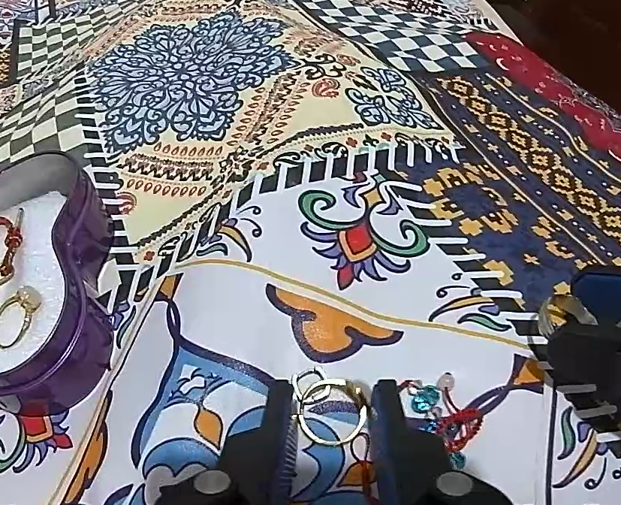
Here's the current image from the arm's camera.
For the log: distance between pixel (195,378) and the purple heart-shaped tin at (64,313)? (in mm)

approx. 48 mm

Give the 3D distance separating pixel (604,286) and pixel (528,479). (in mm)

approx. 62 mm

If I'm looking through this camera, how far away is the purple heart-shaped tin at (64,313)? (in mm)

approx. 129 mm

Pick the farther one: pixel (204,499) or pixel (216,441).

pixel (216,441)

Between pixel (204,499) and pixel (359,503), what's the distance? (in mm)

approx. 48 mm

